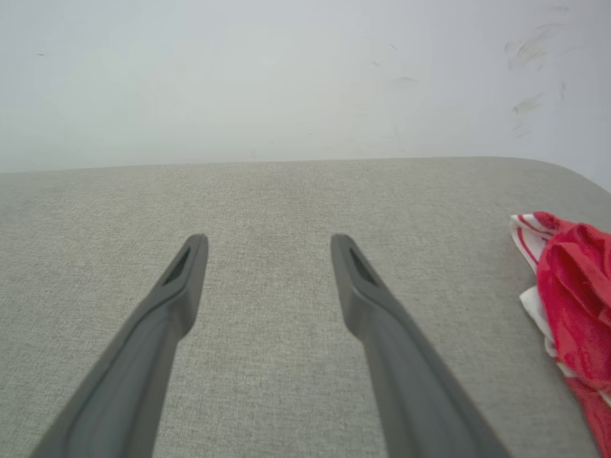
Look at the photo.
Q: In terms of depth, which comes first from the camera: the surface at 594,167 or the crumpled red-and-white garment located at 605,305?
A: The crumpled red-and-white garment located at 605,305
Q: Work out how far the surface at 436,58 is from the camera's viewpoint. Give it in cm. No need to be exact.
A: Approximately 52 centimeters
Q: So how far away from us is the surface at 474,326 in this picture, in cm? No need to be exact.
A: Approximately 22 centimeters
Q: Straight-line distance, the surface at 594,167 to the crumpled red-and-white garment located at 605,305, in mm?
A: Approximately 602 millimeters
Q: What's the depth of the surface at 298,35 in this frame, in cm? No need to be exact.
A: Approximately 50 centimeters
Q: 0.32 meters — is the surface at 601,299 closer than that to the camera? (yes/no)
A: Yes
